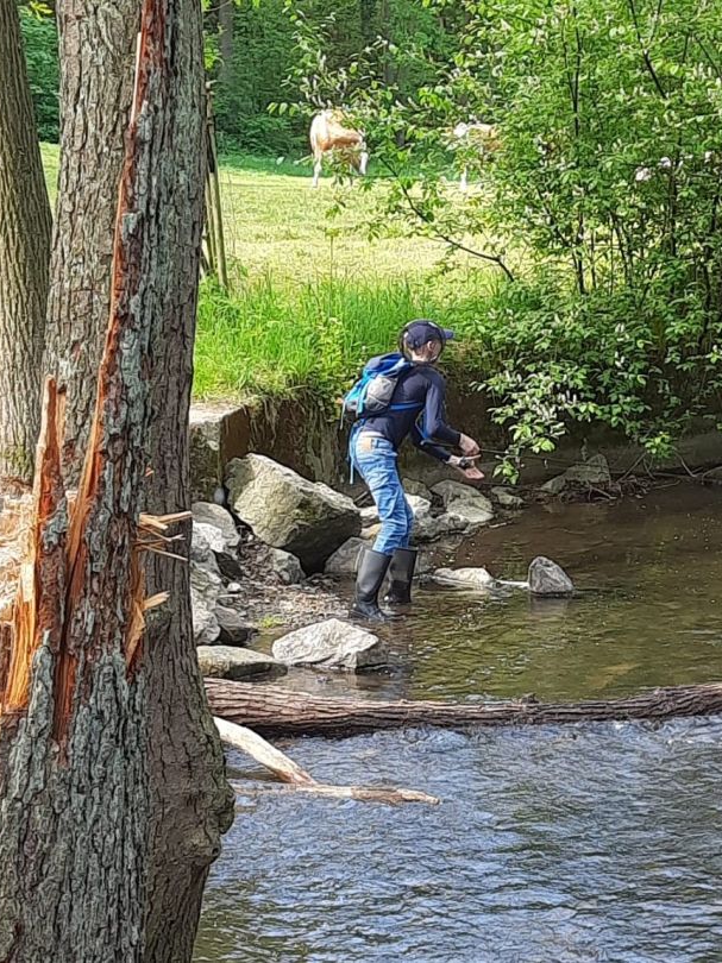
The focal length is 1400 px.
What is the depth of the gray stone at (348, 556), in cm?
1048.4
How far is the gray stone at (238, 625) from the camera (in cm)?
851.6
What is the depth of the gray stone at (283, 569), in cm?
1003.1
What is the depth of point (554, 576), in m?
9.781
